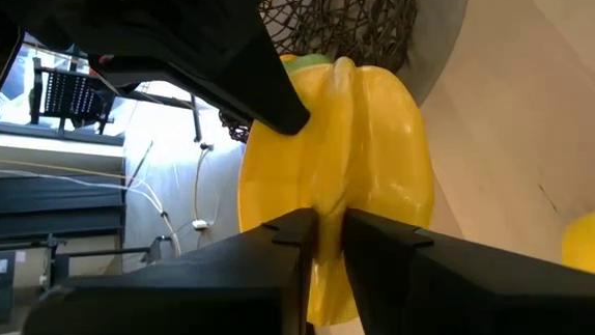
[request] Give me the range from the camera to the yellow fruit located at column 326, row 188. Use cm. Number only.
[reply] 11.1
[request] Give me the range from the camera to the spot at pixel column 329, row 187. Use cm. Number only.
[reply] 11.1
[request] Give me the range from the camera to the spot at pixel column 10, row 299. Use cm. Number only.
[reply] 185.3
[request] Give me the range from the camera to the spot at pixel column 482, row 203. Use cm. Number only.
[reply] 30.3
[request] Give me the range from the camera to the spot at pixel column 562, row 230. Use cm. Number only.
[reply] 25.4
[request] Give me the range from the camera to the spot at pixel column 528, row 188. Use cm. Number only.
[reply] 27.5
